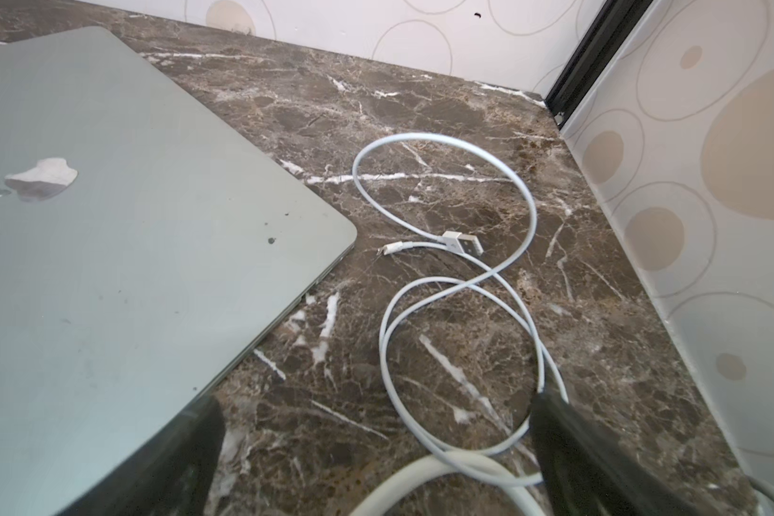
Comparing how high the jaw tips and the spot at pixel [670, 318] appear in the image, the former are lower.
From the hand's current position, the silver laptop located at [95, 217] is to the left.
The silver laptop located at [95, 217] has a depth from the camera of 17.5 cm.
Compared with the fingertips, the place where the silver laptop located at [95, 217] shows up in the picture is higher.
